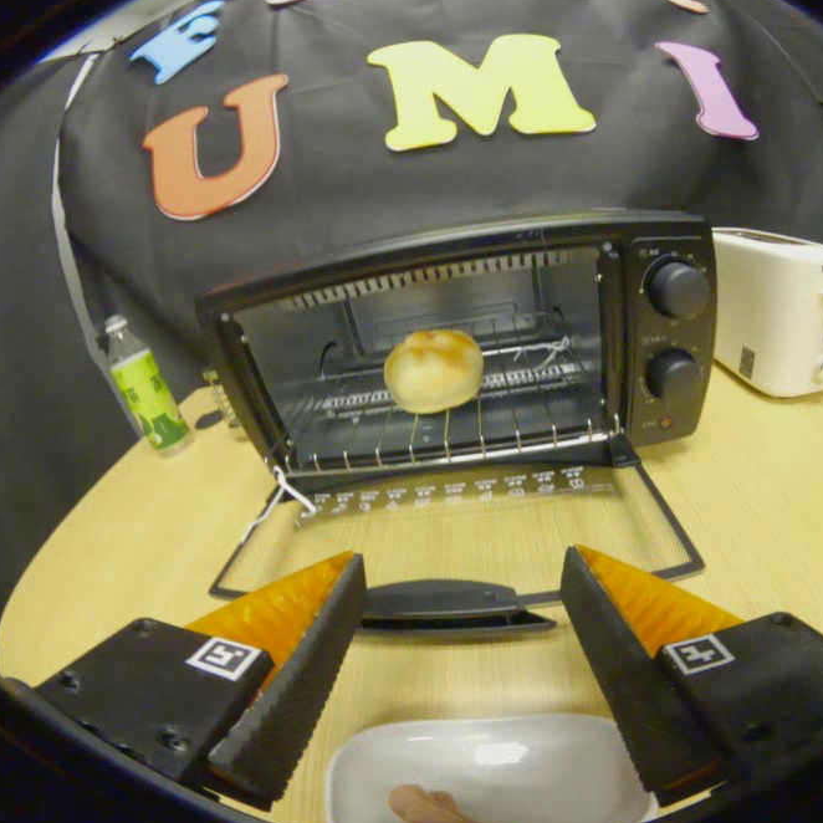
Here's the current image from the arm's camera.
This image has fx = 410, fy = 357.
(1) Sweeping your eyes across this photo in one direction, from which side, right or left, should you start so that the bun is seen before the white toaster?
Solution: left
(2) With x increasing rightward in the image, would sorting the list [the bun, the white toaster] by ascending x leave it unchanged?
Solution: yes
